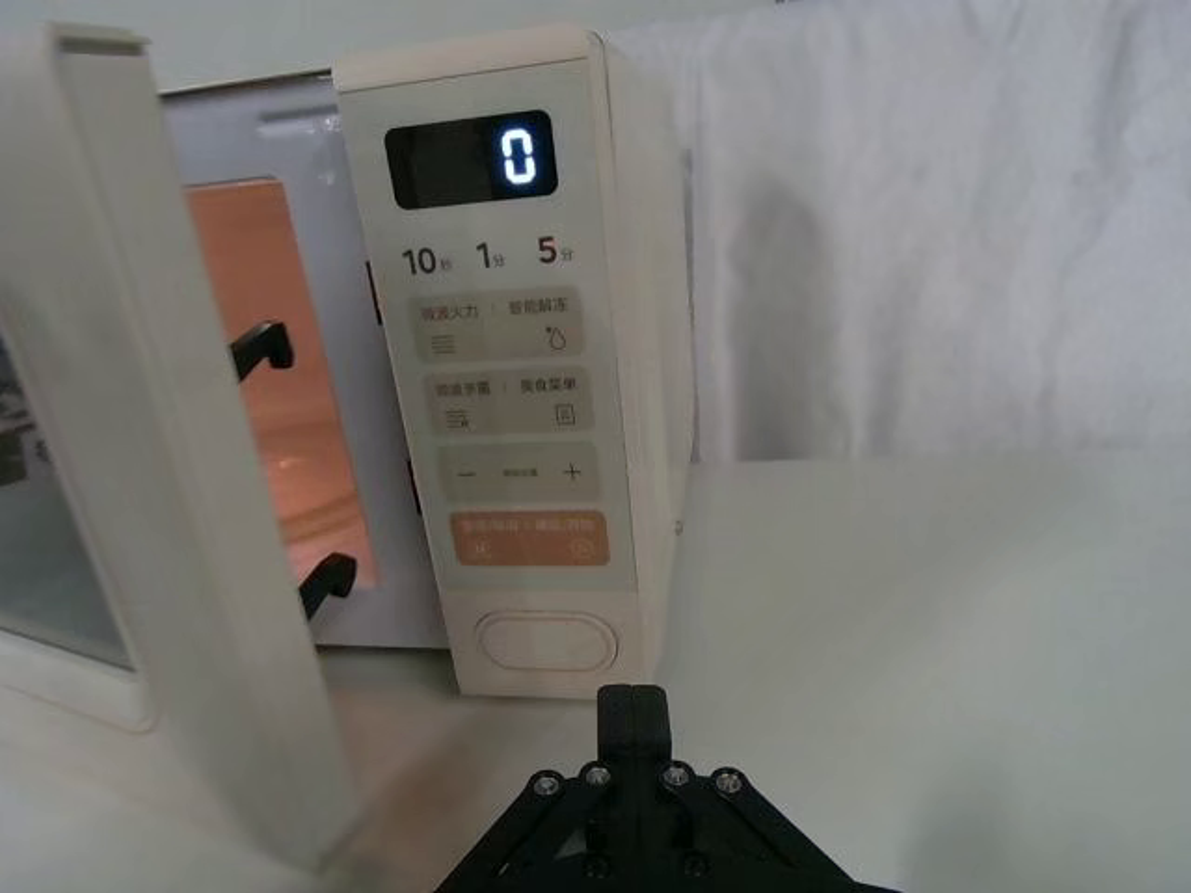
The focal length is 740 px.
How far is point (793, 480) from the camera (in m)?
0.498
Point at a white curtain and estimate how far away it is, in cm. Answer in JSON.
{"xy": [931, 222], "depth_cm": 52.4}
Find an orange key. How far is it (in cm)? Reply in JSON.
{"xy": [531, 540], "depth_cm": 27.0}
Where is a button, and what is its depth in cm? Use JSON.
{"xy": [546, 640], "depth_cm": 28.8}
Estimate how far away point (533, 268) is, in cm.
23.1
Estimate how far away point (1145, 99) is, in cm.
47.5
